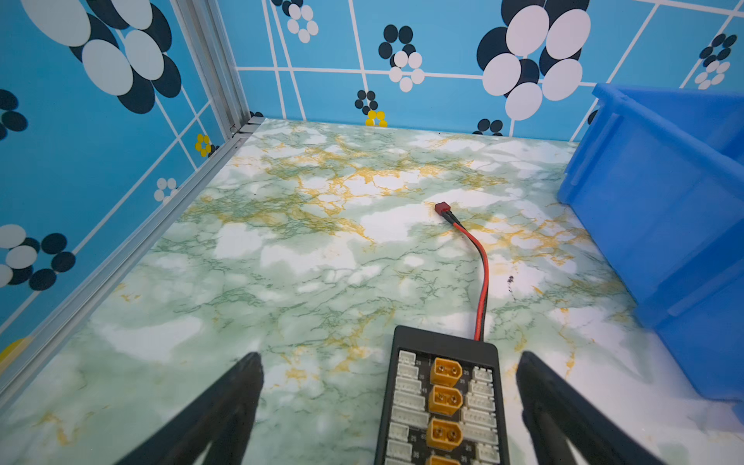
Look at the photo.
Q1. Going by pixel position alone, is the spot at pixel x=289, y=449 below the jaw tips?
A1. yes

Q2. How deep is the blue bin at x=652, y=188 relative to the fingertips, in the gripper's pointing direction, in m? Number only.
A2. 0.129

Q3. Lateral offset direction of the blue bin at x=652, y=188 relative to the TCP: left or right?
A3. right

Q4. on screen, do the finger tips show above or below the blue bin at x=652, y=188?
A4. below

